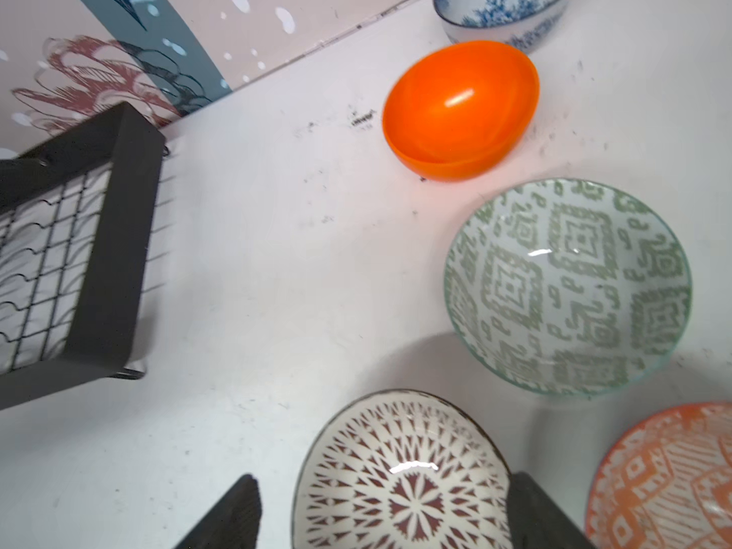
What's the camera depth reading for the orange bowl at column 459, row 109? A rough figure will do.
~28 centimetres
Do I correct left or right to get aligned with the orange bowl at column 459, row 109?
Right
